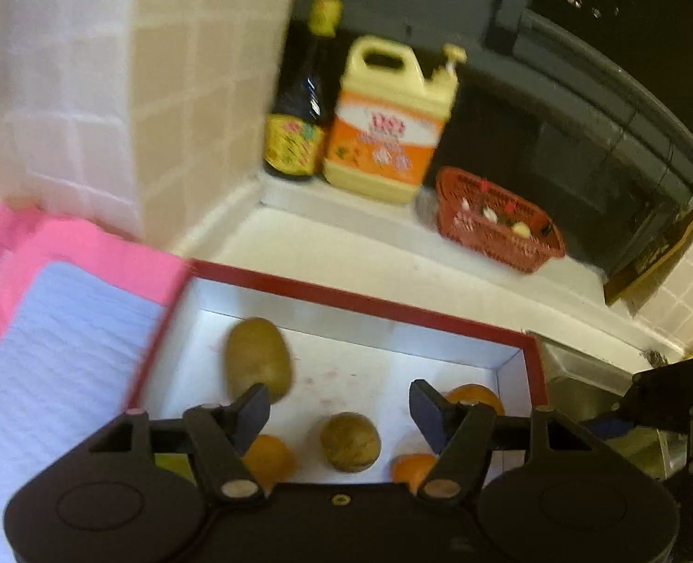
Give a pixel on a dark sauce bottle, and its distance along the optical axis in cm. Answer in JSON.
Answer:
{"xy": [300, 115], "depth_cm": 41.3}

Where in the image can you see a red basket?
(497,220)

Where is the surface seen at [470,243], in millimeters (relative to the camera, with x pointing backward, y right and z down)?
(-458, 172, -53)

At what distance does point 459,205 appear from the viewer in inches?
16.88

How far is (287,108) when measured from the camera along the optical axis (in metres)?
0.411

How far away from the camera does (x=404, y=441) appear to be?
26.2cm

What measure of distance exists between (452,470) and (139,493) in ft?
0.209

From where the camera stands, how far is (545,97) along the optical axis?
1.206 ft

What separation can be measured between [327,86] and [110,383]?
0.422 metres

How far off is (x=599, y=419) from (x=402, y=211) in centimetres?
38.9

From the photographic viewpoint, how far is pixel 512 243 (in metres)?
0.437

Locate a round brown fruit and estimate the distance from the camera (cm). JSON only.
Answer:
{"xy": [351, 441], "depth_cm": 21.9}

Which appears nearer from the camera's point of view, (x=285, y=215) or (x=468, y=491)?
(x=468, y=491)

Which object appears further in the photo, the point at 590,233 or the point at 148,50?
the point at 590,233

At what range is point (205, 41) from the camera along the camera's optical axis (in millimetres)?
233

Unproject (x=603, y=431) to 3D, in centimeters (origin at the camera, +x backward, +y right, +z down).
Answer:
(-15.7, 16.3, 9.1)

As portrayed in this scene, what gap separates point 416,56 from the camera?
371mm

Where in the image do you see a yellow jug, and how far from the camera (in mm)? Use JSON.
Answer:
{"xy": [388, 125], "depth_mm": 410}

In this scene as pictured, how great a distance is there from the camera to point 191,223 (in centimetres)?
35.4

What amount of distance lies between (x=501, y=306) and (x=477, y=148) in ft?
0.777

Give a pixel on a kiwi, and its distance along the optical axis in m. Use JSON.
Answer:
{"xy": [258, 359], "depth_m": 0.231}

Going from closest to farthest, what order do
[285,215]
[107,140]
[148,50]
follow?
1. [148,50]
2. [107,140]
3. [285,215]
